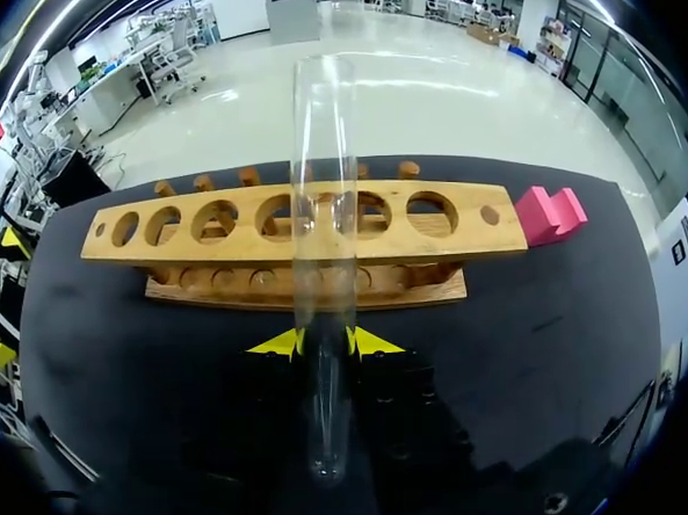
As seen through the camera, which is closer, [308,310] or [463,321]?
[308,310]

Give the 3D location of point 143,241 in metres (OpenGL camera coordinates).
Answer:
(-0.093, 0.006, -0.086)

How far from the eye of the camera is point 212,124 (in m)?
1.51

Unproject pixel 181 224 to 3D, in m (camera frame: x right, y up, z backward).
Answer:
(-0.070, 0.013, -0.089)

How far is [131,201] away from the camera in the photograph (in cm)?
19.7

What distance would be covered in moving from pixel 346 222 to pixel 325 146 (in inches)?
1.11

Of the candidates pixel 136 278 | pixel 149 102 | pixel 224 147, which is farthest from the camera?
pixel 149 102

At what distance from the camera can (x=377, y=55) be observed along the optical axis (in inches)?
81.96

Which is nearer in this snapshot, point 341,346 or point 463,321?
point 341,346

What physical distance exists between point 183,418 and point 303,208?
172 mm

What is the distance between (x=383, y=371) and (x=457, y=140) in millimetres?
1791

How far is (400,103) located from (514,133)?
106.0 centimetres

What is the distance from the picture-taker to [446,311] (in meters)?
0.16

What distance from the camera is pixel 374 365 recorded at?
0.08m

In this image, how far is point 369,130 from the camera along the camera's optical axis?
57.03 inches

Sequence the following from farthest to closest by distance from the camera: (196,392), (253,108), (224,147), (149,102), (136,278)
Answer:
(149,102) → (253,108) → (224,147) → (136,278) → (196,392)

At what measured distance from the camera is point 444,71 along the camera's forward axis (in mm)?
1981

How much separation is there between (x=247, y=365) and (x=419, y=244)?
7.5 cm

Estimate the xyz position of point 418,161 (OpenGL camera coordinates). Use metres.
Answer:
(0.072, 0.091, -0.216)

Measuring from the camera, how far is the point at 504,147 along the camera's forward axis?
1.45 meters

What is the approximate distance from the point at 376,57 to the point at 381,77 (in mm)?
611

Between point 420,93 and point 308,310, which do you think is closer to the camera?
point 308,310

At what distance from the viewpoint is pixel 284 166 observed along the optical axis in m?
0.21
